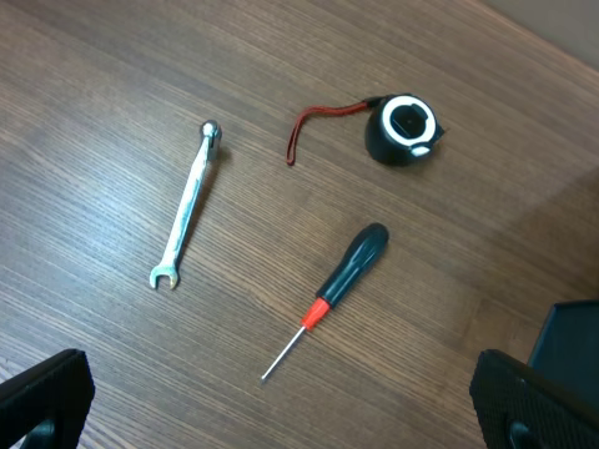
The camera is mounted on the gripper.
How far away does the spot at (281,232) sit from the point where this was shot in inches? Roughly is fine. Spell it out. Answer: thirteen inches
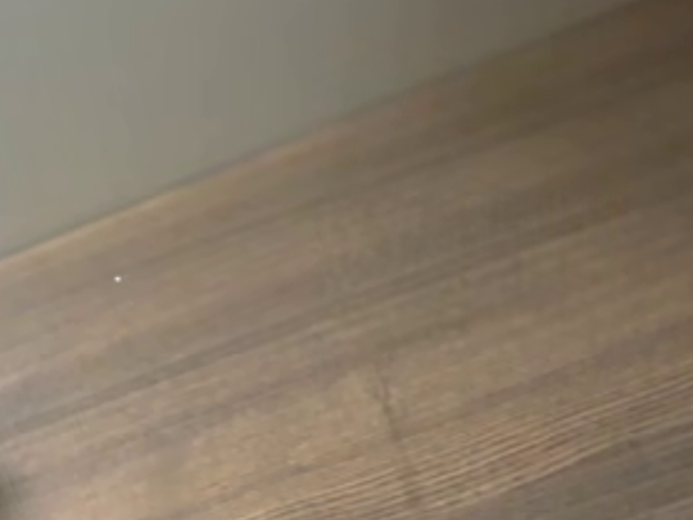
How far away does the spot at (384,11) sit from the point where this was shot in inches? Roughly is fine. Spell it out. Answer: twenty-four inches
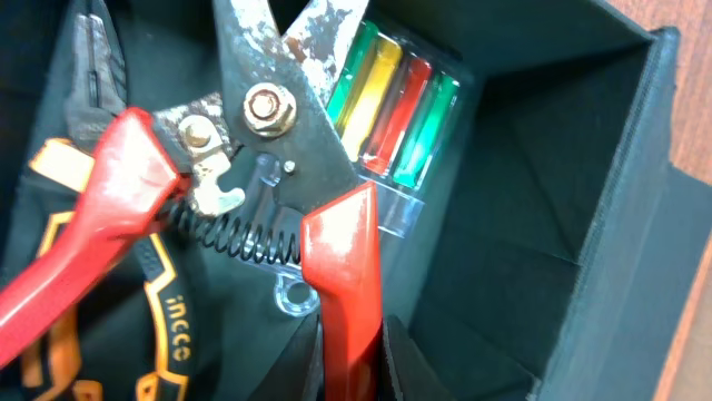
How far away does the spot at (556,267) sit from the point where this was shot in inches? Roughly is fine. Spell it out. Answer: five inches
